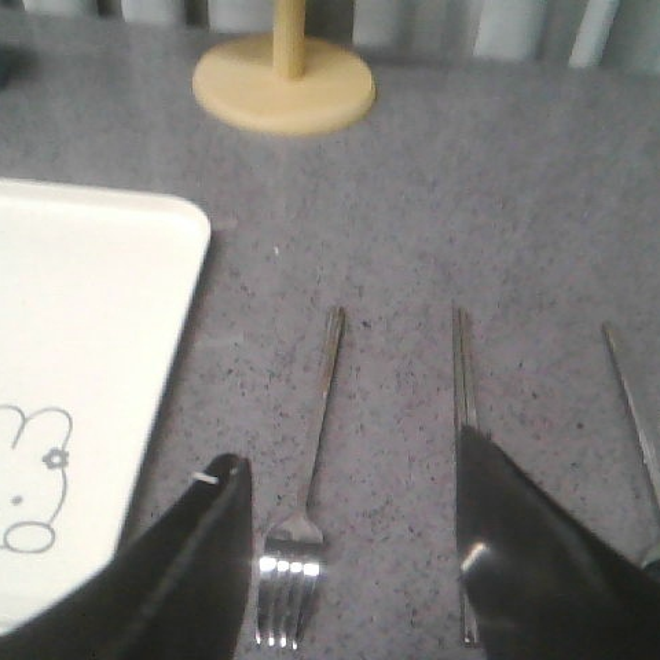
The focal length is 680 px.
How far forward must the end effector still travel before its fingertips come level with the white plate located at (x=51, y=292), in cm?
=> about 26.1 cm
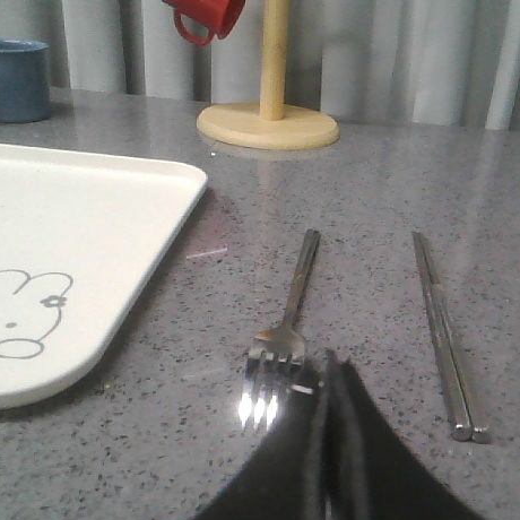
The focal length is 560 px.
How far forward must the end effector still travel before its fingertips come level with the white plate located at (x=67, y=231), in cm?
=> about 22.5 cm
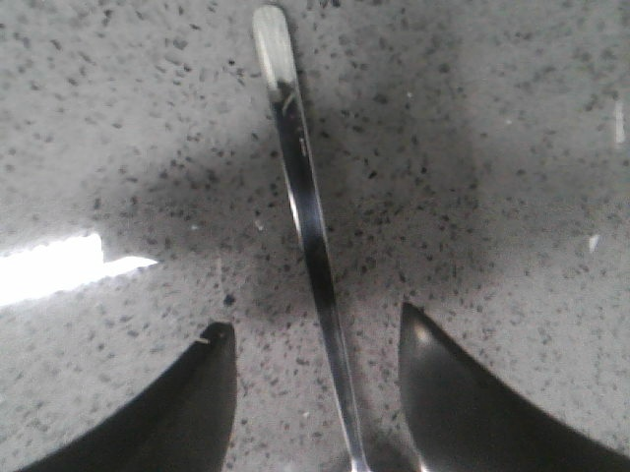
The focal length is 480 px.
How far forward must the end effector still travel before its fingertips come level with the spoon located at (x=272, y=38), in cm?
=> about 3.7 cm
